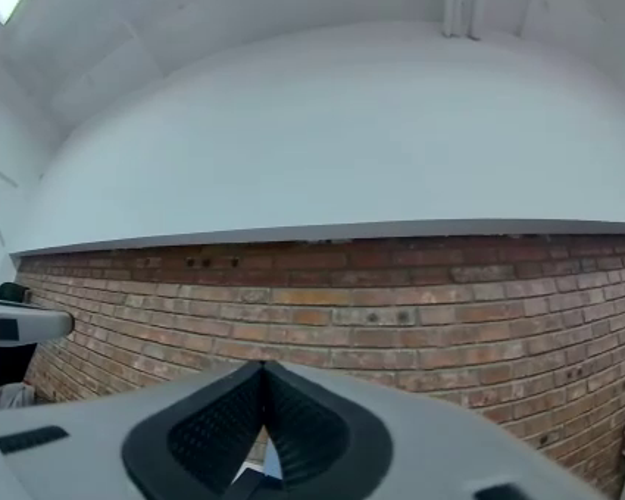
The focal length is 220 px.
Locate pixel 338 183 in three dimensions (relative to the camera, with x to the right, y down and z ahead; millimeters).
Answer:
(82, -197, 656)

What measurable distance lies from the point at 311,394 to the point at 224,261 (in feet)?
2.463

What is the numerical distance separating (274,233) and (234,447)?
60.6 centimetres

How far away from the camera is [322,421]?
0.067m

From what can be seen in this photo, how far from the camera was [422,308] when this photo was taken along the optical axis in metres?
0.623

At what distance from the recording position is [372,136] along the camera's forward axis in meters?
0.722

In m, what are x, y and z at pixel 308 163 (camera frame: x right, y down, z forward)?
(-0.008, -0.279, 0.704)

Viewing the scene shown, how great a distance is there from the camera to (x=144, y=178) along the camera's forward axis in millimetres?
827

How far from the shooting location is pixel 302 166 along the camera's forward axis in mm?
704

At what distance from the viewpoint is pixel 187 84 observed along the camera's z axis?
1197mm

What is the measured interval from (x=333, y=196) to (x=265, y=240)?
25.2cm

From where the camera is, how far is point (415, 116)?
2.435ft

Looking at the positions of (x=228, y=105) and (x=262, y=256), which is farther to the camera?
(x=228, y=105)

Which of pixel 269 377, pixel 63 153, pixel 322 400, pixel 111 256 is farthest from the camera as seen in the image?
pixel 63 153

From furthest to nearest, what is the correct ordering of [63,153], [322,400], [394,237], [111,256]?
1. [63,153]
2. [111,256]
3. [394,237]
4. [322,400]

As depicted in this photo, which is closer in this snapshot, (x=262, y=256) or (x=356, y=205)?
(x=356, y=205)

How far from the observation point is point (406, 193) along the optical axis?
0.616 meters

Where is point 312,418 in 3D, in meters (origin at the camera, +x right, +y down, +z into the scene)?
(0.003, 0.062, 0.071)

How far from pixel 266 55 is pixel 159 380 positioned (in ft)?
6.049

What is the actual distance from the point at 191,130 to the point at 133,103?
1211 millimetres

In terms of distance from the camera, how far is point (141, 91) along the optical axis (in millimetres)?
1394

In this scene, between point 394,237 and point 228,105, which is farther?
point 228,105

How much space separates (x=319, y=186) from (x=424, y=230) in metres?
0.326
